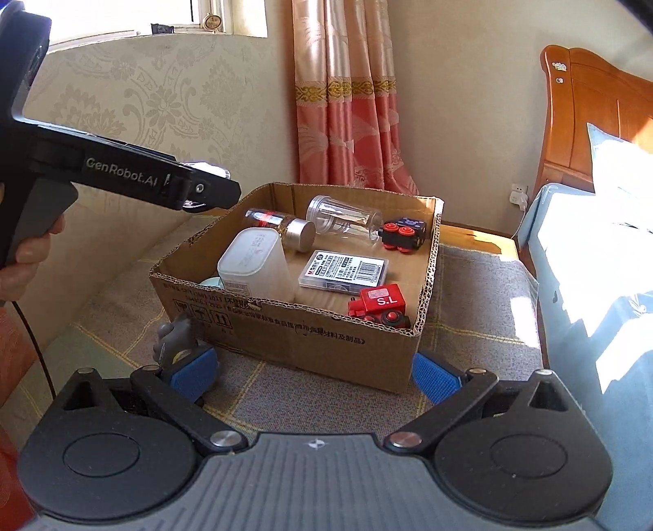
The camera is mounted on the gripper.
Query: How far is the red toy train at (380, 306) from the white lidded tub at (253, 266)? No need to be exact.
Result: Roughly 4 inches in a straight line.
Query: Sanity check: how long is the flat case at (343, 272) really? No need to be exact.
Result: Roughly 4 inches.
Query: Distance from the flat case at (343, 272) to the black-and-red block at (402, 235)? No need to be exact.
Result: About 4 inches.
